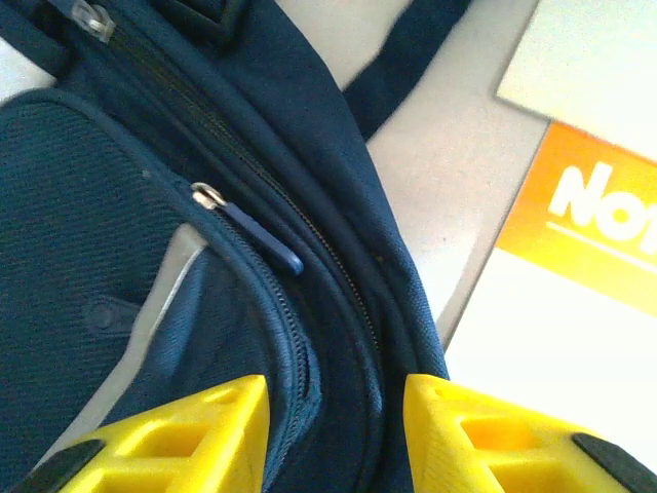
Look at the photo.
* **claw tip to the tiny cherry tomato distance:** not visible
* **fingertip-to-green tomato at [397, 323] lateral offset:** no green tomato in view
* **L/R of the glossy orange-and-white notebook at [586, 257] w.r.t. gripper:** right
